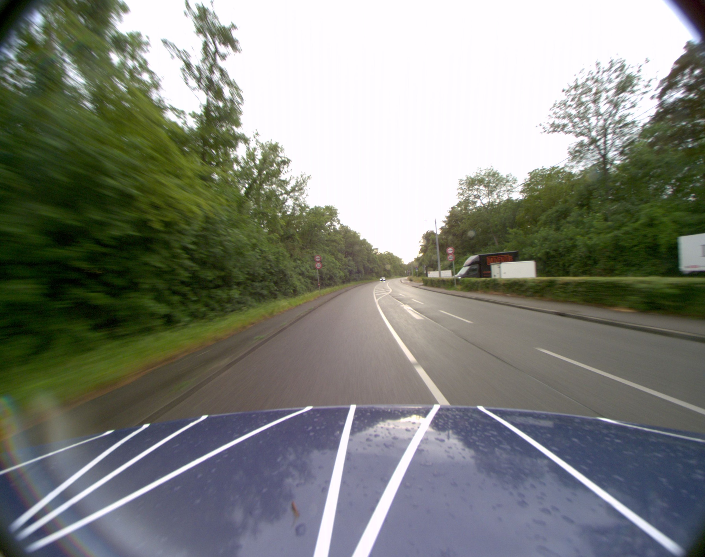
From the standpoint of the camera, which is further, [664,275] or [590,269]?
[590,269]

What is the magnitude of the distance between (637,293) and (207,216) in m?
11.8

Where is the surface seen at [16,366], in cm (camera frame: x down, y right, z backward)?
(142, -566, -415)

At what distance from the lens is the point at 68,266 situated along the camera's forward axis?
4645 millimetres

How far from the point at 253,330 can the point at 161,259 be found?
3.34 m

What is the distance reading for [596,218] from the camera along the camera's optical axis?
23896 millimetres

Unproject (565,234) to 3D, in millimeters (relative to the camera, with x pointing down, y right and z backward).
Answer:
(-4618, 21162, -24720)

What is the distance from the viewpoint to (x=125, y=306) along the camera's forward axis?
588cm

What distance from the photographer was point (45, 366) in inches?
171

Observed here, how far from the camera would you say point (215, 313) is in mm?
10051

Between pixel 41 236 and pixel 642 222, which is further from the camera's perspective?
pixel 642 222

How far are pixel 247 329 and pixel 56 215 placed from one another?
487cm

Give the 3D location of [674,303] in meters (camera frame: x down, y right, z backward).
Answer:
(0.59, 8.42, -6.50)

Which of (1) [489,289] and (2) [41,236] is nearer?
(2) [41,236]

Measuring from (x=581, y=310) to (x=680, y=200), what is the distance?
25.4 meters

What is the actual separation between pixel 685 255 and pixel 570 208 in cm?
1434

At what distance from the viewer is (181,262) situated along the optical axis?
7502mm

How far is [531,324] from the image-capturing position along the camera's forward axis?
302 inches

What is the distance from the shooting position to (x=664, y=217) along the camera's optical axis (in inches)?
740

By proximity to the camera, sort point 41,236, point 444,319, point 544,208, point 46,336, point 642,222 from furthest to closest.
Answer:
point 544,208
point 642,222
point 444,319
point 46,336
point 41,236

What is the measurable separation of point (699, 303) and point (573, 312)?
2712 mm

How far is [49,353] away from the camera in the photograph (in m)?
5.02

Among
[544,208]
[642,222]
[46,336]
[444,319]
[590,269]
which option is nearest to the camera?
[46,336]
